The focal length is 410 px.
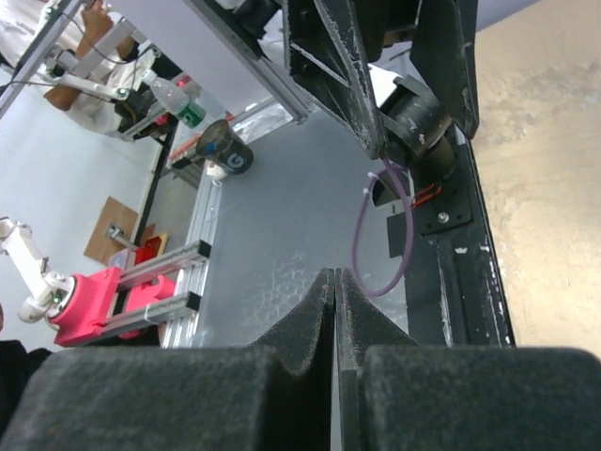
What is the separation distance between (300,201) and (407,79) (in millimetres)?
305

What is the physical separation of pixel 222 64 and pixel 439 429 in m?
0.962

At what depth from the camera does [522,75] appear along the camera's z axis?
54.6cm

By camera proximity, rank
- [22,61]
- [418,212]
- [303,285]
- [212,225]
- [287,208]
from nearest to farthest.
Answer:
[418,212]
[303,285]
[287,208]
[212,225]
[22,61]

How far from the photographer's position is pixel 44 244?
93.55 inches

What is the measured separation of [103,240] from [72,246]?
0.654 ft

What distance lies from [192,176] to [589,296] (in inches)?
43.35

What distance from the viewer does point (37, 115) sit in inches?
100.79

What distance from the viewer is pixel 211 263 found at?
0.784m

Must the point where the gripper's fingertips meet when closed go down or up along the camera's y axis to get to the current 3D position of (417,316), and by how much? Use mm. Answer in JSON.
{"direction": "down", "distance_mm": 89}

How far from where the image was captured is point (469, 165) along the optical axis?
20.79 inches

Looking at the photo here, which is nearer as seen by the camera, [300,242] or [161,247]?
[300,242]

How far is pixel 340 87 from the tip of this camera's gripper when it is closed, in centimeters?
10.5

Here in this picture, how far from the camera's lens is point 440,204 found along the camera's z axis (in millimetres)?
522

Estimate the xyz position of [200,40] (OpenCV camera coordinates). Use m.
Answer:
(-0.202, -0.376, 0.857)

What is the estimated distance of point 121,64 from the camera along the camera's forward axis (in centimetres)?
158.8

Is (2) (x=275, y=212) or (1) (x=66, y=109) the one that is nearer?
(2) (x=275, y=212)

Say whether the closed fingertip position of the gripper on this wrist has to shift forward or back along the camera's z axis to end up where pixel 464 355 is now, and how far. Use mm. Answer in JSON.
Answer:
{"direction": "back", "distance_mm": 117}

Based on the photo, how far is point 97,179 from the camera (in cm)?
275.3

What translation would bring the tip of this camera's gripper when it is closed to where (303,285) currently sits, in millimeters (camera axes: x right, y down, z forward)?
(-7, 71, 461)

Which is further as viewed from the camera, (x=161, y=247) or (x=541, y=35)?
(x=161, y=247)

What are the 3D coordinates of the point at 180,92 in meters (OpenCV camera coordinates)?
(-0.297, -0.333, 1.058)

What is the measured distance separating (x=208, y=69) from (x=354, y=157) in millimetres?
452

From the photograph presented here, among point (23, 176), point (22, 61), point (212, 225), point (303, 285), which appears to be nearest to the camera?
point (303, 285)

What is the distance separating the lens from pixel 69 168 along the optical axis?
2612 mm

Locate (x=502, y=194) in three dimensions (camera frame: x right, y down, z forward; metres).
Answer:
(0.249, -0.039, 0.481)

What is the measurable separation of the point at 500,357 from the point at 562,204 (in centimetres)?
48.5
